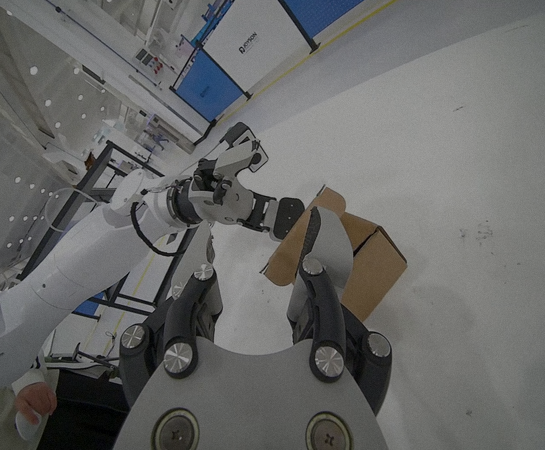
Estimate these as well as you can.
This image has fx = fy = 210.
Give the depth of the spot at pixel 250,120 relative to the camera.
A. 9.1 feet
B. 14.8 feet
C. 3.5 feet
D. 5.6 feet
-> A
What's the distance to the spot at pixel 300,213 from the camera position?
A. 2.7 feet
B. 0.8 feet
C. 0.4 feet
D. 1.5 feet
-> B
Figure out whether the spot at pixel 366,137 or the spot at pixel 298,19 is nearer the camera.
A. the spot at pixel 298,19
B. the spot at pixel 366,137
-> B
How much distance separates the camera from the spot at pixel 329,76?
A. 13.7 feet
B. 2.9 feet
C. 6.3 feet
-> C
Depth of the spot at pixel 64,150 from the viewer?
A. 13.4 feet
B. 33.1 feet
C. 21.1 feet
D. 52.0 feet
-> A
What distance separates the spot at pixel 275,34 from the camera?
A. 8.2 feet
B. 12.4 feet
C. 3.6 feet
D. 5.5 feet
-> A
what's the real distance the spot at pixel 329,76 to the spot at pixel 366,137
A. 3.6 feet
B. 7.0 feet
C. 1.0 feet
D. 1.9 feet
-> B
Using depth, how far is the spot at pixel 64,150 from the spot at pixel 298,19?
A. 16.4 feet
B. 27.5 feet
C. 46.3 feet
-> A
